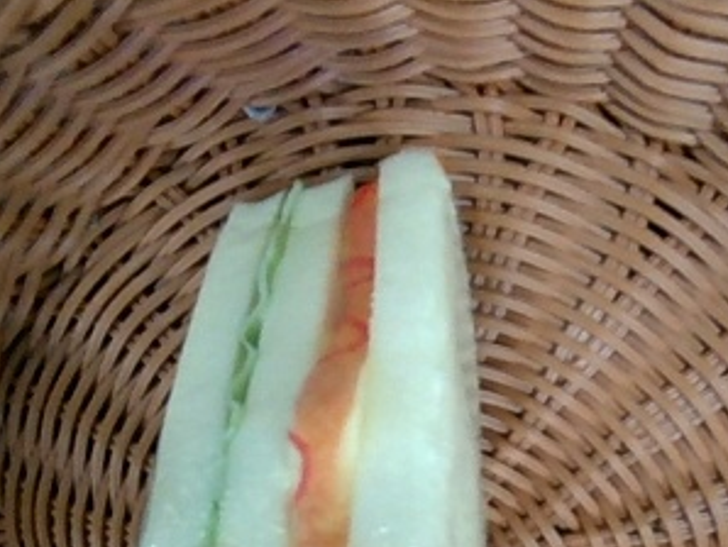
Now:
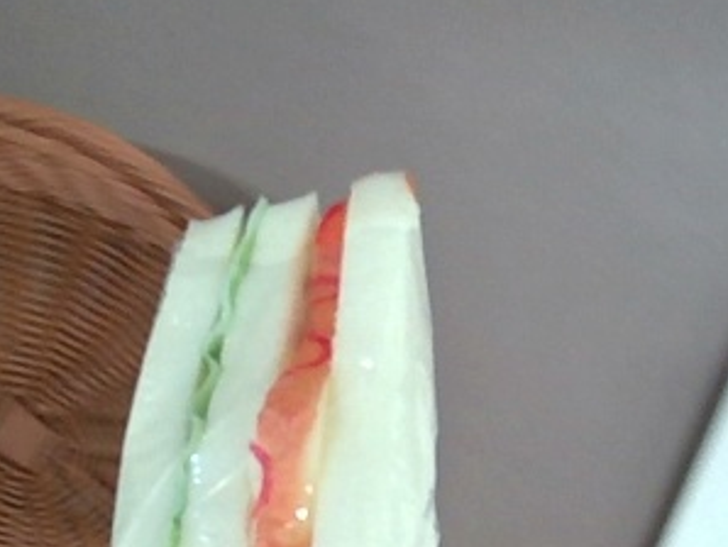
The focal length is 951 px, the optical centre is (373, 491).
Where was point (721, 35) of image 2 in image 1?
out of view
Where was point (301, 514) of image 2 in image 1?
moved
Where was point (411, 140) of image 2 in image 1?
out of view
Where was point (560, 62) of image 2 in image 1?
out of view
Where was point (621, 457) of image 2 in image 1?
out of view
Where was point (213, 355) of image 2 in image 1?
moved
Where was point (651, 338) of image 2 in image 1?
out of view
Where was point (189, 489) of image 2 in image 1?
moved
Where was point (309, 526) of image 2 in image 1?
moved
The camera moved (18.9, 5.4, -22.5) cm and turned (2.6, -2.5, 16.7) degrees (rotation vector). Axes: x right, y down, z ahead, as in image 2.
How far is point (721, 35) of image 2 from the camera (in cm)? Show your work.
In image 1: out of view, so can't triangulate
Depth: about 37.3 cm
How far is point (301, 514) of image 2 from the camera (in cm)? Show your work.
In image 1: it moved, so can't triangulate
Depth: about 14.2 cm
